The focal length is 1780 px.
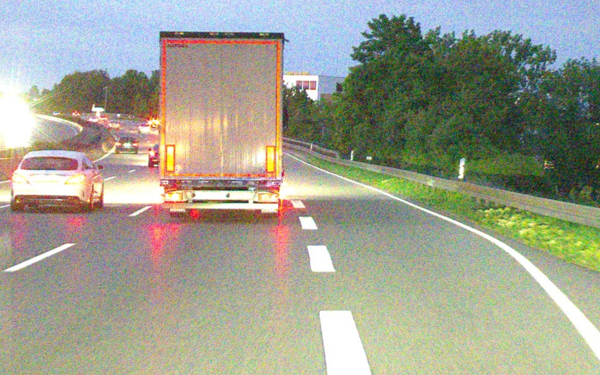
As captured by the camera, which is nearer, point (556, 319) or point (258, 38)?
point (556, 319)

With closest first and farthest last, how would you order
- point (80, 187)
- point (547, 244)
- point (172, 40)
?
point (547, 244) < point (172, 40) < point (80, 187)

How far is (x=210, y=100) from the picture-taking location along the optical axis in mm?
35666

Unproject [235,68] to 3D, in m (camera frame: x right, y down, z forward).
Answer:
(-1.28, -2.36, 35.64)

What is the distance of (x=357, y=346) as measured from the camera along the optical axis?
13849mm

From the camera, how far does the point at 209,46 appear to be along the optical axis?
1402 inches

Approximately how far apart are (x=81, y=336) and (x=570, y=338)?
13.1ft

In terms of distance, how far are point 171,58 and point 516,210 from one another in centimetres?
853

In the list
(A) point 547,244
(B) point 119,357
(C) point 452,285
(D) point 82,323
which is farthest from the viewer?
(A) point 547,244

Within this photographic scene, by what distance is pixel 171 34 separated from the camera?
3527 centimetres

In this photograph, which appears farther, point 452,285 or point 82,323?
point 452,285

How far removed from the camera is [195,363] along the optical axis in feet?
42.1

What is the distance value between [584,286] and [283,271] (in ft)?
13.4

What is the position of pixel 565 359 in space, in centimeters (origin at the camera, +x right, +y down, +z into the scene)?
(198, 127, 1325)

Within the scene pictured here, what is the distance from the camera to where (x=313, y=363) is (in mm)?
12732

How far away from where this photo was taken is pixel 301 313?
16603mm

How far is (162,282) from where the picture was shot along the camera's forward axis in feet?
66.2

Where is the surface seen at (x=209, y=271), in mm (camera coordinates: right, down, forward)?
(-1127, 1028, 22211)

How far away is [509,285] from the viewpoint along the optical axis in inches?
788

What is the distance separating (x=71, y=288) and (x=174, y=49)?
16.7m

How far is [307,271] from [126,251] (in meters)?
4.23

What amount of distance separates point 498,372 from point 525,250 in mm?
14933

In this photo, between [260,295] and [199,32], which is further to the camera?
[199,32]
